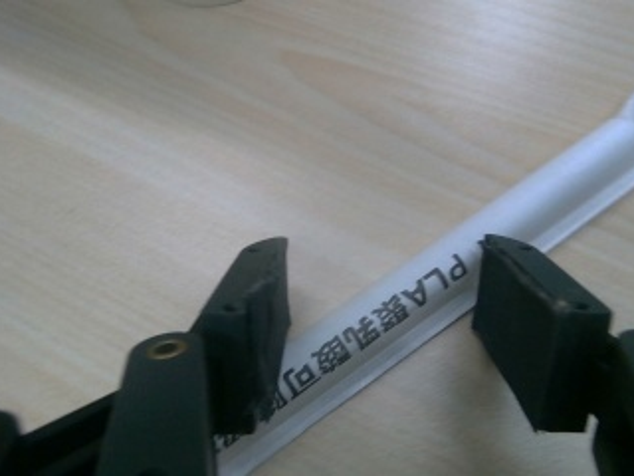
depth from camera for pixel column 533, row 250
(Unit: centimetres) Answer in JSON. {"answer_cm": 8.4}
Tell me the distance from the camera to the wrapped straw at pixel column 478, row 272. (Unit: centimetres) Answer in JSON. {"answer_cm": 9.5}
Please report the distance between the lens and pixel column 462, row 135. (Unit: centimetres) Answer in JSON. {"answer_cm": 13.3}
